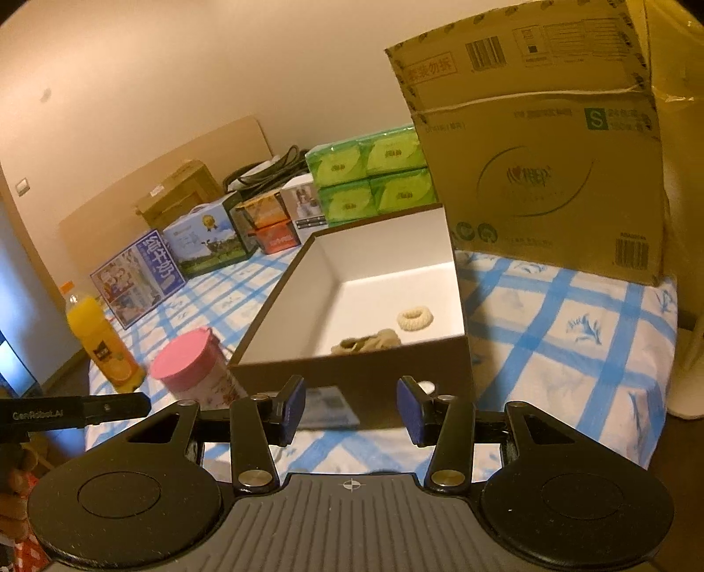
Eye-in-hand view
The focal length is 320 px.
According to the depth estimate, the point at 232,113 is 169.2 centimetres from the camera.
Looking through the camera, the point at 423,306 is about 50.2 centimetres away.
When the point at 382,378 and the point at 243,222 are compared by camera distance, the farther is the point at 243,222.
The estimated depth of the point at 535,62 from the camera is 28.0 centimetres.
